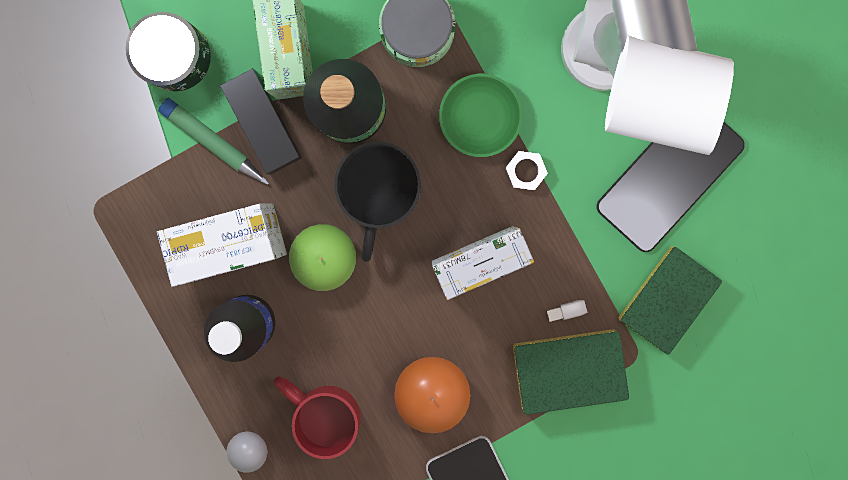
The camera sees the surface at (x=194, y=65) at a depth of 1.92 metres.
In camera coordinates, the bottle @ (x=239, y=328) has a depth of 1.82 metres.
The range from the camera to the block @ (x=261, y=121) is 1.97 metres.
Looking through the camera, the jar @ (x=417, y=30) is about 1.92 metres away.
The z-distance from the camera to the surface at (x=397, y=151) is 2.02 metres.
